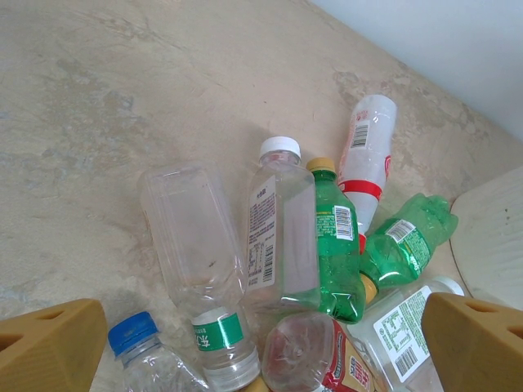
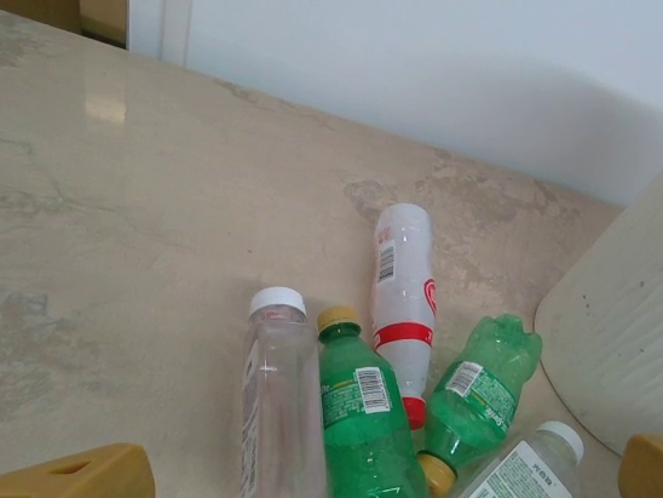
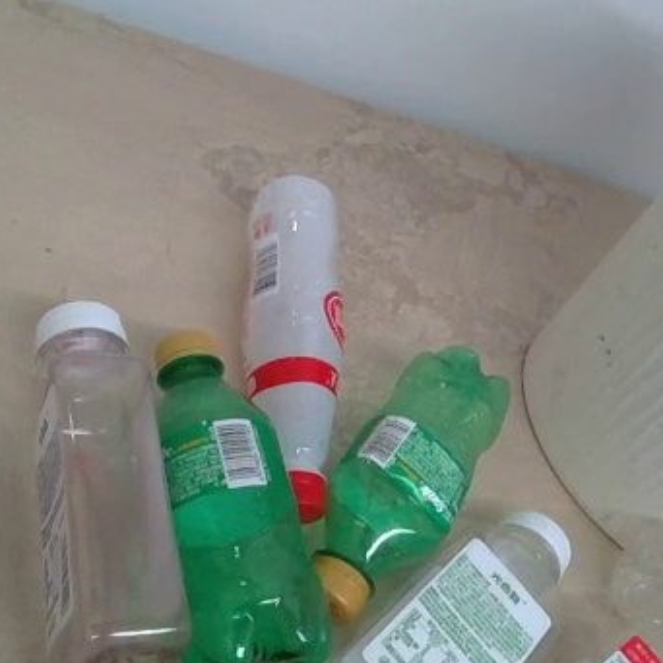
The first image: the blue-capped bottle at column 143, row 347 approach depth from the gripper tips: 7 cm
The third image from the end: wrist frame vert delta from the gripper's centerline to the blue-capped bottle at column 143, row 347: 11 cm down
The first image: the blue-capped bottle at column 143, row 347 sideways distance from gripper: 8 cm left
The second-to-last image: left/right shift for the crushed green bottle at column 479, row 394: 7 cm right
